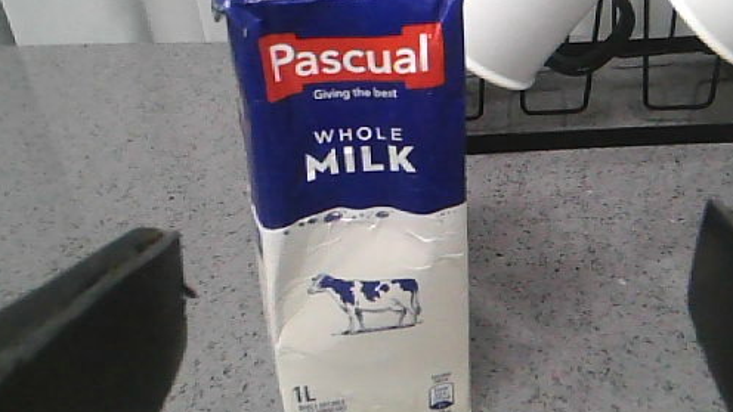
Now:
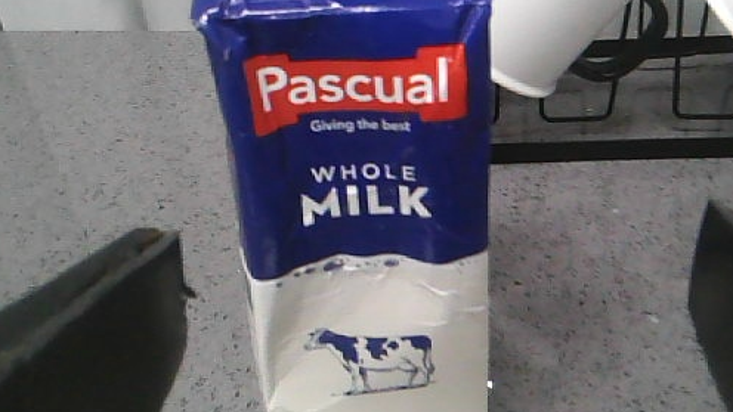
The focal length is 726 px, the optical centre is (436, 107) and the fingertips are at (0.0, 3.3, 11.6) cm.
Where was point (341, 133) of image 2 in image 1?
[339, 100]
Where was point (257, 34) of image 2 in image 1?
[270, 16]
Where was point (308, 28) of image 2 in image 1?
[311, 11]
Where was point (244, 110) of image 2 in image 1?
[258, 80]
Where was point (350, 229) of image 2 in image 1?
[347, 184]
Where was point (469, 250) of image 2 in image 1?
[449, 202]
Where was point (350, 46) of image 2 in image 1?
[347, 26]
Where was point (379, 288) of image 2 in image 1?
[371, 237]
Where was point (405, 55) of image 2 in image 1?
[392, 32]
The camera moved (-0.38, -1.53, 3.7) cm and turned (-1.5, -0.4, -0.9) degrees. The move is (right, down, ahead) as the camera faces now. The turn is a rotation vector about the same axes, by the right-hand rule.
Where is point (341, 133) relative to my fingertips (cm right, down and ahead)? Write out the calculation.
Same point in image 1: (339, 100)
Lens distortion: small
Corrected for the turn = (339, 100) rotated by (1.5, 0.4, 0.9) degrees = (344, 80)
Parallax in y = 80 - 133 = -53 px
Pixels from centre = 80 - 107 = -27 px
Depth = (focal length * move down - pixels from centre * move ahead) / parallax = (726 * (-1.53) - (-27) * 3.7) / (-53) = (-1110.78 - (-99.9)) / (-53) = -1010.88 / (-53) = 19.1 cm
Right of the camera = (x - centre x) * depth / focal length = (341 - 436) * 19.1 / 726 = -2.5 cm
Down from the camera = (y - centre y) * depth / focal length = (133 - 107) * 19.1 / 726 = 0.7 cm
Offset = (right, down, depth) - fingertips = (-2.5, 0.7, 19.1) - (0.0, 3.3, 11.6) = (-2.5, -2.6, 7.5) cm
Between the fingers? no
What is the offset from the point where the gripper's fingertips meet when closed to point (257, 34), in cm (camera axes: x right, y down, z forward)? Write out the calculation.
Same point in image 1: (270, 16)
Lens distortion: small
Corrected for the turn = (270, 16) rotated by (1.5, 0.4, 0.9) degrees = (276, -6)
Parallax in y = -6 - 34 = -40 px
Pixels from centre = -6 - 107 = -113 px
Depth = (focal length * move down - pixels from centre * move ahead) / parallax = (726 * (-1.53) - (-113) * 3.7) / (-40) = (-1110.78 - (-418.1)) / (-40) = -692.68 / (-40) = 17.3 cm
Right of the camera = (x - centre x) * depth / focal length = (257 - 436) * 17.3 / 726 = -4.3 cm
Down from the camera = (y - centre y) * depth / focal length = (34 - 107) * 17.3 / 726 = -1.7 cm
Offset = (right, down, depth) - fingertips = (-4.3, -1.7, 17.3) - (0.0, 3.3, 11.6) = (-4.3, -5.0, 5.7) cm
Between the fingers? no
